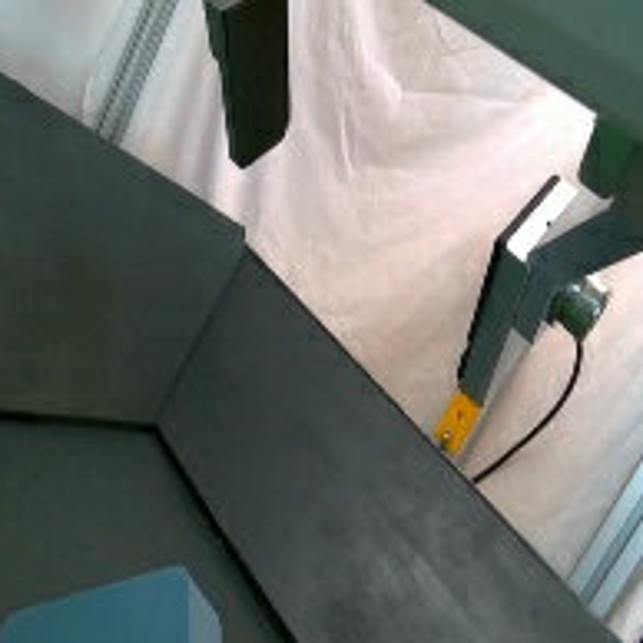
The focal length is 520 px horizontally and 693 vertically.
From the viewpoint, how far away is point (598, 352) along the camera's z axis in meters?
0.542

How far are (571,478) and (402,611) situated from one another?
0.761 feet

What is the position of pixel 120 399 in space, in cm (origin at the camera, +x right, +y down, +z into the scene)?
(-18.9, 5.5, 48.8)

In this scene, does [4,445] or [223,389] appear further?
[223,389]

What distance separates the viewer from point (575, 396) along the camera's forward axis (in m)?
0.547

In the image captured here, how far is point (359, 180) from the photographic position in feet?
2.458

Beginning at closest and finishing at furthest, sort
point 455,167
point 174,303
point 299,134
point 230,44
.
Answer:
point 230,44 → point 174,303 → point 455,167 → point 299,134

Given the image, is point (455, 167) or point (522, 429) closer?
point (522, 429)

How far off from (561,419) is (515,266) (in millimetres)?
504

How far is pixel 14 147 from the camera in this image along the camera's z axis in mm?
424

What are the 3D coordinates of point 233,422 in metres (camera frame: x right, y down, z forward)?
(-0.088, 0.077, 0.521)

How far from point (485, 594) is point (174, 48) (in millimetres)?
875

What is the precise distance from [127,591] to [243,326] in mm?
426

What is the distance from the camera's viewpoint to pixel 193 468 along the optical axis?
0.494 meters

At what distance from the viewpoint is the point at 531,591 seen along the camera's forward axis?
438 millimetres

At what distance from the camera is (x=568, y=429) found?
545 millimetres

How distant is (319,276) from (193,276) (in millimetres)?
205

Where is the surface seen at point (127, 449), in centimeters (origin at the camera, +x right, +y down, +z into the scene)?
(-17.9, 8.9, 47.6)

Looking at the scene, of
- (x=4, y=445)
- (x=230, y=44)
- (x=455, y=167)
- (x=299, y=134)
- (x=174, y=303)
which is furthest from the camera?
(x=299, y=134)

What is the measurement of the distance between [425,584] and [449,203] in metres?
0.364

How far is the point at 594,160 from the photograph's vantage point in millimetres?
91

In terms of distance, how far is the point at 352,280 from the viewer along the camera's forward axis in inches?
27.58

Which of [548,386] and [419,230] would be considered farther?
[419,230]
